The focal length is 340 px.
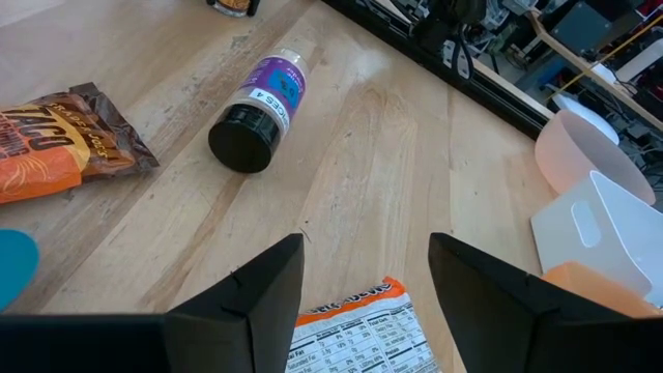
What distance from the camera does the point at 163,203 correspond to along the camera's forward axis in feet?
0.67

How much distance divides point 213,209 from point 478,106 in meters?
0.47

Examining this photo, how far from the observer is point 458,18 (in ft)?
1.53

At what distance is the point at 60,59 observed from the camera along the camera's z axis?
228 millimetres

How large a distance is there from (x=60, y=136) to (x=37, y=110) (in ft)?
0.08

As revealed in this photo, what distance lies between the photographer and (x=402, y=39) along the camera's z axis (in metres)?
0.50

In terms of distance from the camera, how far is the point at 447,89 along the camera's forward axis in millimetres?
512

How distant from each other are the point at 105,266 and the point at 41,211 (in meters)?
0.04

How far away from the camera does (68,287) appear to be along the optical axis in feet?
0.52

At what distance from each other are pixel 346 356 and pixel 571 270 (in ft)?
0.63

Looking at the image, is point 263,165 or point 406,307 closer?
point 406,307

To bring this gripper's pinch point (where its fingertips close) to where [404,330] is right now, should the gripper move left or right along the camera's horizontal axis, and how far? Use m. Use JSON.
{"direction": "right", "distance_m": 0.030}

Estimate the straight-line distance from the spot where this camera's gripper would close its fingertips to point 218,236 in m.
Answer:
0.13

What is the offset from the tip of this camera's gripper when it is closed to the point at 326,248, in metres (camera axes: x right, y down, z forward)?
(-0.015, 0.025, 0.132)

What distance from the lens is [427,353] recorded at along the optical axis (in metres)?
0.19

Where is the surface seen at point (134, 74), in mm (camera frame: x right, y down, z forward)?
(-150, -86, 250)

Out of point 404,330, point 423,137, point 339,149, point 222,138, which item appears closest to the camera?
point 404,330

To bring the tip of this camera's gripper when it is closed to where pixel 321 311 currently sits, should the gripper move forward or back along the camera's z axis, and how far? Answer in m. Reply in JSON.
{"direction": "forward", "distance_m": 0.077}

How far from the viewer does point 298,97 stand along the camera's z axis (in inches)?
10.61

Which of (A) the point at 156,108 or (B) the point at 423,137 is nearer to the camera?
(A) the point at 156,108

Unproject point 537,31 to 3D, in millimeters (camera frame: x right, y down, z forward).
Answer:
(1106, -849, 1797)

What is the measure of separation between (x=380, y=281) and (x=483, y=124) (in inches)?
14.08

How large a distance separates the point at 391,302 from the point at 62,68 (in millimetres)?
267

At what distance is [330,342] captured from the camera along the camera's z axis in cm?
16.9

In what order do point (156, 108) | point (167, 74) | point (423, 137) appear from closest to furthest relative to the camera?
point (156, 108) → point (167, 74) → point (423, 137)

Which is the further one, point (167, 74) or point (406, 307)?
point (167, 74)

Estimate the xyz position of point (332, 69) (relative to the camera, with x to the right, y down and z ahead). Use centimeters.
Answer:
(-0.1, -13.7, 38.9)
